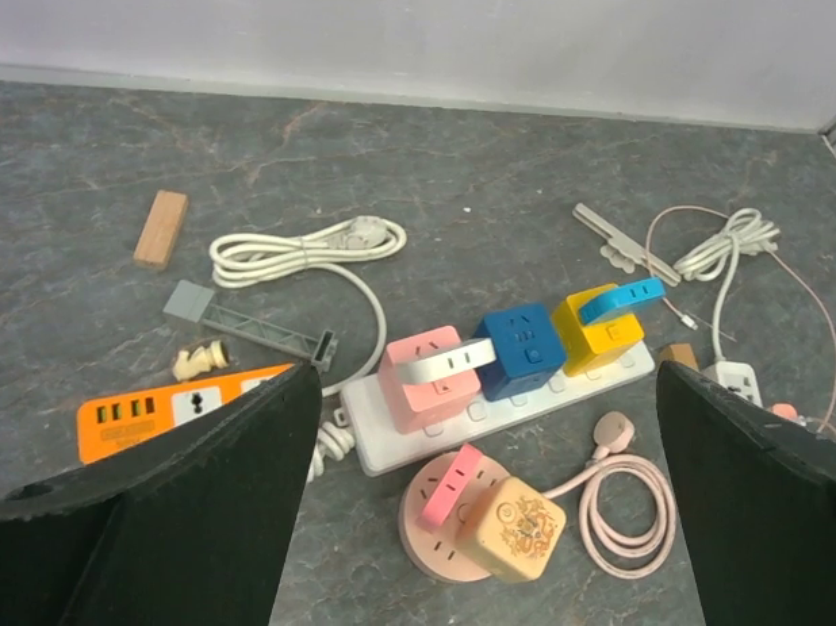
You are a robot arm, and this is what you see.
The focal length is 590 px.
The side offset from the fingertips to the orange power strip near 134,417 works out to 10.2 in to the left.
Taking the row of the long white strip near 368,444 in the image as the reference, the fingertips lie above it.
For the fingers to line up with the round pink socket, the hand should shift 2.0 in to the left.
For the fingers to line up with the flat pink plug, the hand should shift 1.1 in to the left.
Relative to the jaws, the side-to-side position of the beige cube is 0.6 in to the right.
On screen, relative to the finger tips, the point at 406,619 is lower.
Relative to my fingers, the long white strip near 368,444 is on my left.
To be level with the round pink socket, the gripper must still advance 2.5 in.
